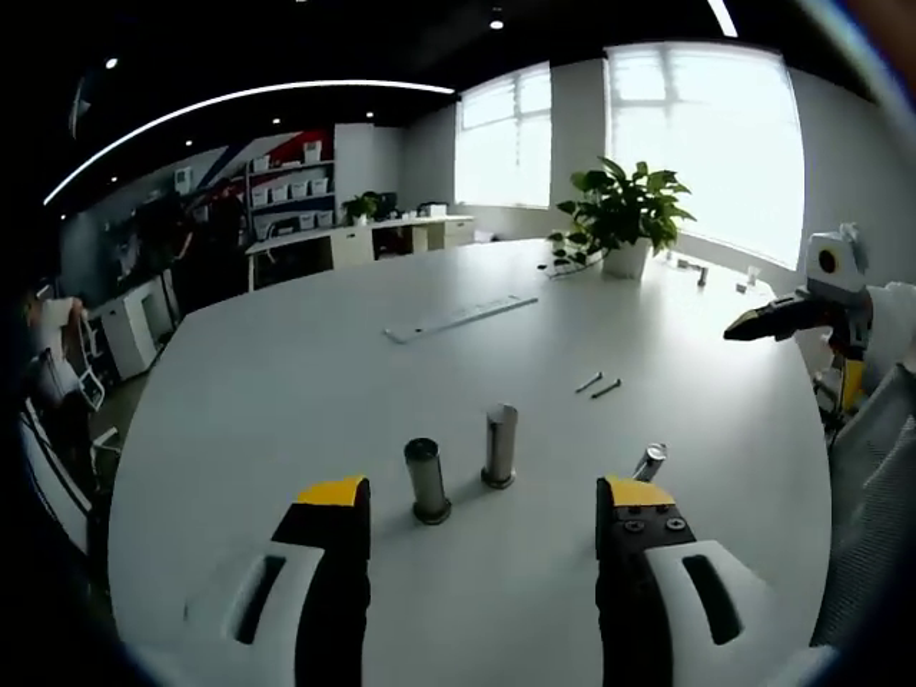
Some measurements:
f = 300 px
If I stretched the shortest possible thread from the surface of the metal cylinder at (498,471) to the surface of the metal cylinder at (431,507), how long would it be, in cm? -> 3.3 cm.
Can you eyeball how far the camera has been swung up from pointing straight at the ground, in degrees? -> 63°.
